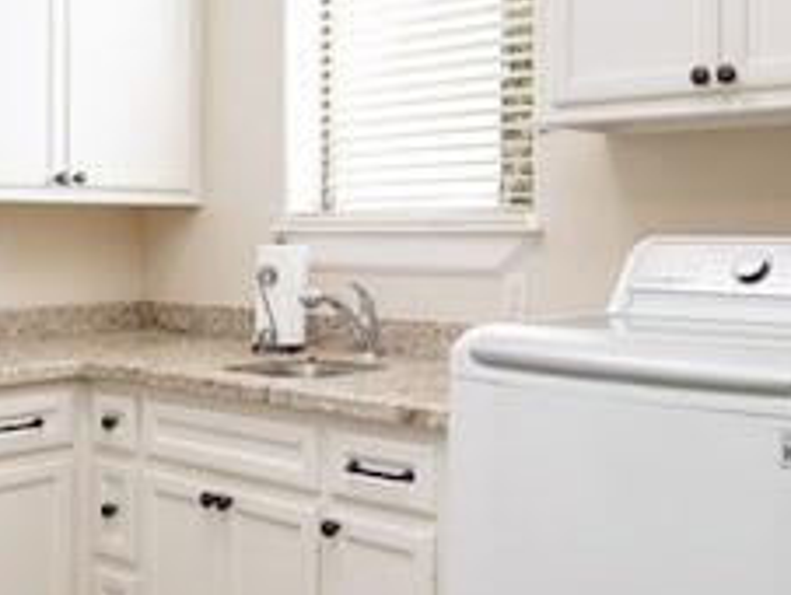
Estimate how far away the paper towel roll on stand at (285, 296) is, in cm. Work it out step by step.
Opposite edges: (282, 242), (282, 352)
True size ≈ 29.6 cm
Apparent size = 352 − 242 = 110 px
Focal length ≈ 1210 px
Distance from the camera = focal length × true size / apparent size = 1210 × 29.6 / 110 = 325.6 cm
